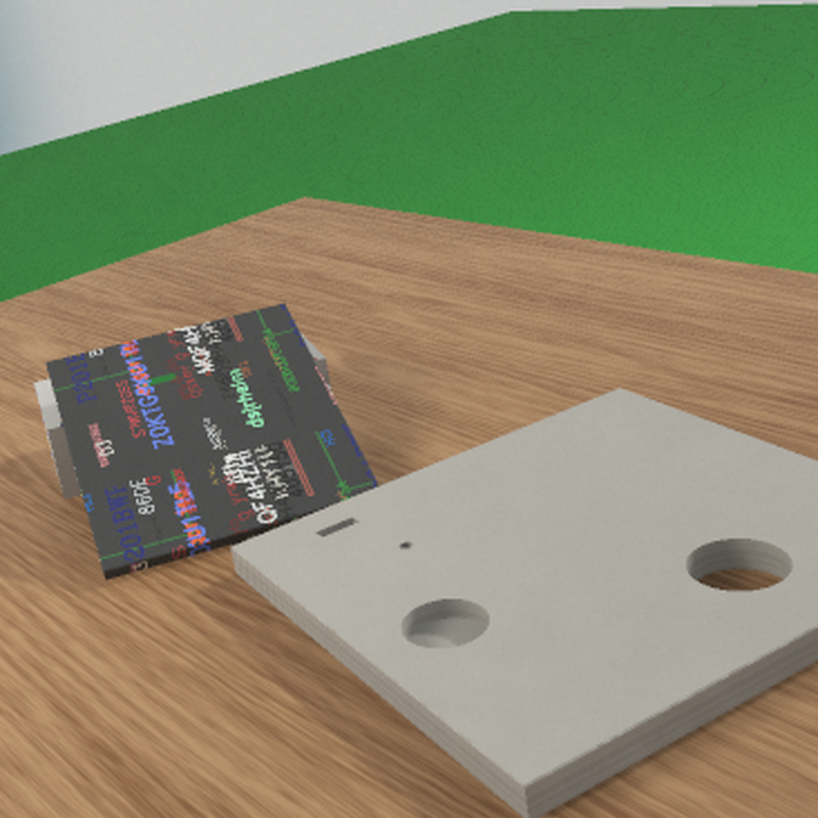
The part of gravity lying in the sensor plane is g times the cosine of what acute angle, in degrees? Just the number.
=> 23
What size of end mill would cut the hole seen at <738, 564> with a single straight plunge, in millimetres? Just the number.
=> 31
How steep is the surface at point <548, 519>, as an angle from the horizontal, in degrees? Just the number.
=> 0
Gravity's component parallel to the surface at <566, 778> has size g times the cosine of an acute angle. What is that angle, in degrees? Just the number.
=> 1
